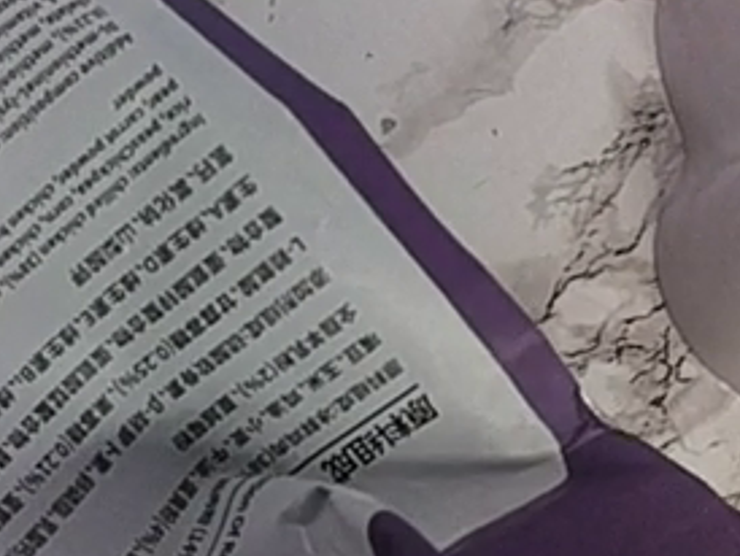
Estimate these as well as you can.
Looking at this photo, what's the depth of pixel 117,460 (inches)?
4.4 inches

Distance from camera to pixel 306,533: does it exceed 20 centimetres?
no

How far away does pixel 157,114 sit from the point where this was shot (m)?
0.123 metres

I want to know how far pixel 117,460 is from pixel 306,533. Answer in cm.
2.7 centimetres

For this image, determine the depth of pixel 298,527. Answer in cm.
10.7 centimetres

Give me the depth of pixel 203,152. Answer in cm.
12.3 centimetres

